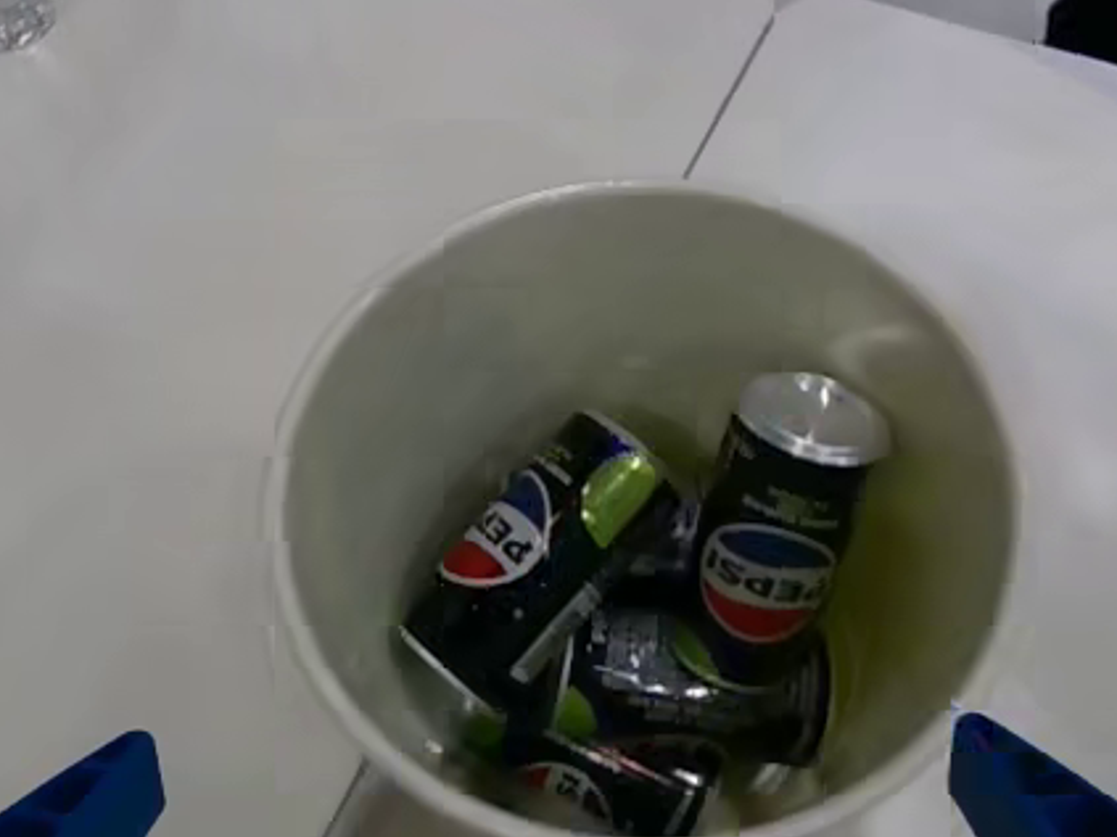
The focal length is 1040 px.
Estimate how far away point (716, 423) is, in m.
0.403
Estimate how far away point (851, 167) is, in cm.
62.7
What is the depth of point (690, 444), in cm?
41.7
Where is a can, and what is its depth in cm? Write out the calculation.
Position in the image: (558, 537)
Edges: (440, 672), (638, 442)
Size in pixels = sqrt((638 - 440)**2 + (672 - 442)**2) = 303 px
Physical size ~ 10.4 cm
Depth = focal length * physical size / size in pixels = 1040 * 10.4 / 303 = 35.7 cm
